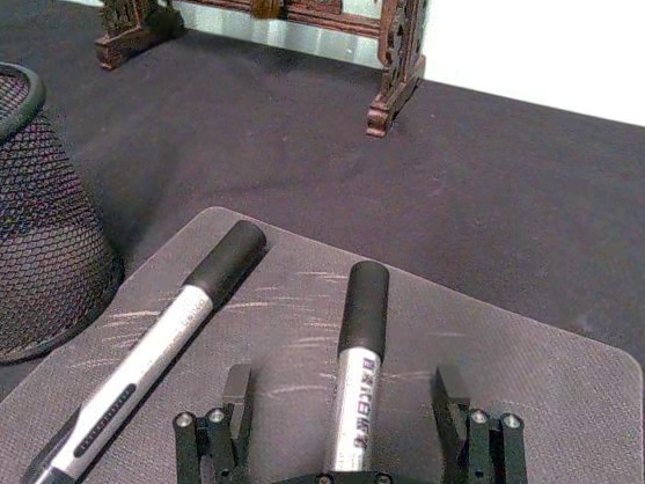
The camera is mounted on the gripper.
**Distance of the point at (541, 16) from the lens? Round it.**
32 centimetres.

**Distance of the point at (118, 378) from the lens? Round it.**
17 centimetres.

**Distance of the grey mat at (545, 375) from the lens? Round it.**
19 centimetres.

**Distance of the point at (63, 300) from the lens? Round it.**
19 centimetres.

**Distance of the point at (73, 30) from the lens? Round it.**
46 centimetres.

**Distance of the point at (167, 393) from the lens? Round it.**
18 centimetres.

